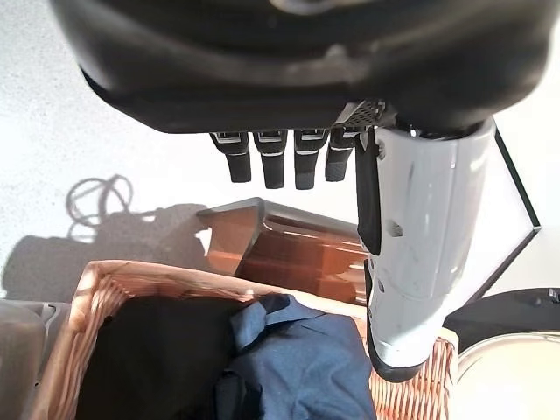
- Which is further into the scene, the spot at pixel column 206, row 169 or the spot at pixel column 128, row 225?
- The spot at pixel column 206, row 169
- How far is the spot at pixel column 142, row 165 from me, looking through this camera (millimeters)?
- 566 millimeters
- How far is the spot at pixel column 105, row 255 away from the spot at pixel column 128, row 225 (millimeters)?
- 65 millimeters
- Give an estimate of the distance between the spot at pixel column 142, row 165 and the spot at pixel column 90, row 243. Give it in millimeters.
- 171 millimeters
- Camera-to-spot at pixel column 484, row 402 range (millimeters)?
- 351 millimeters
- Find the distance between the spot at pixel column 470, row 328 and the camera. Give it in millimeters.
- 439 millimeters
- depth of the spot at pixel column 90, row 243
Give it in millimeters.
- 499 millimeters
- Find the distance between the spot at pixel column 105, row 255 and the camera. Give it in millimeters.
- 504 millimeters
